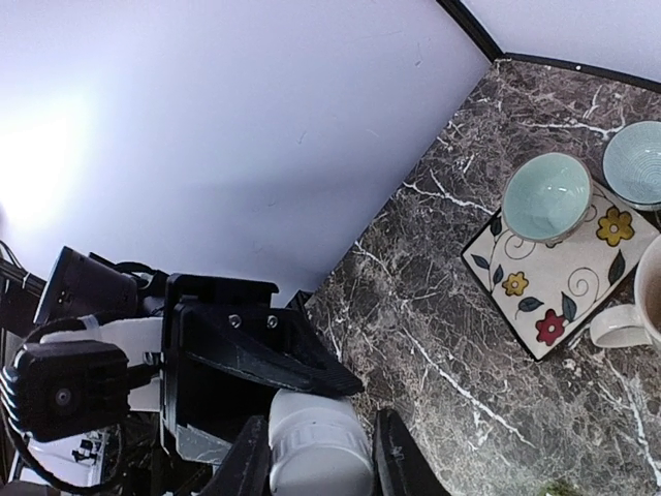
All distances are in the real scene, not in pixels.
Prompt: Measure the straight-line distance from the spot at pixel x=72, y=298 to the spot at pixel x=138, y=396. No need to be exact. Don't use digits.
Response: Three inches.

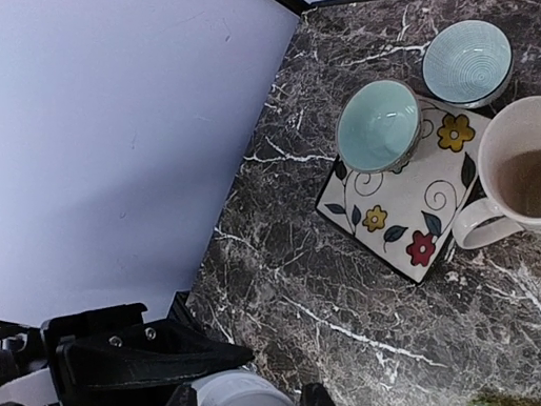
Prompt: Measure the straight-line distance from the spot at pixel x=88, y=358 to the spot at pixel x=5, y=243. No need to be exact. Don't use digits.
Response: Twenty-four inches.

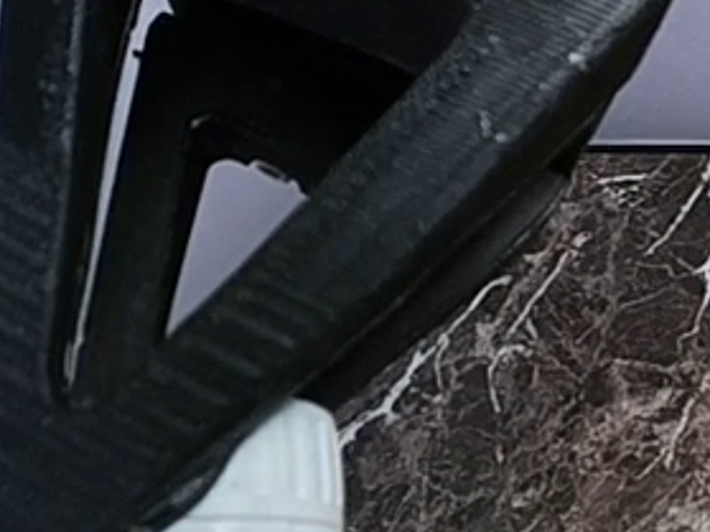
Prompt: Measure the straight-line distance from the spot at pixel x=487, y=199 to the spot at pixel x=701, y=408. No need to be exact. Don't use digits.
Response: Eighteen inches.

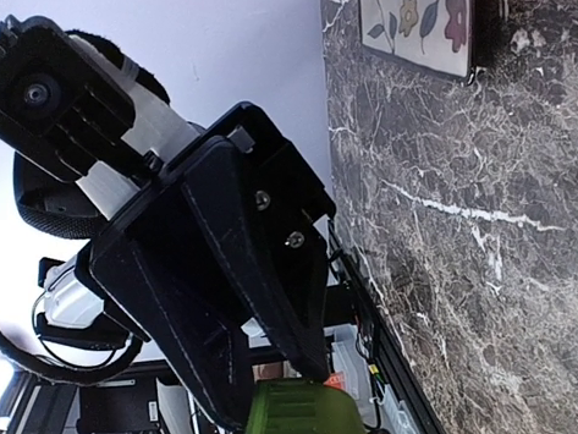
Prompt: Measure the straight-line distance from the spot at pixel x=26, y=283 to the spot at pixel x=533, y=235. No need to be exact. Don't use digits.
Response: Thirty-five inches.

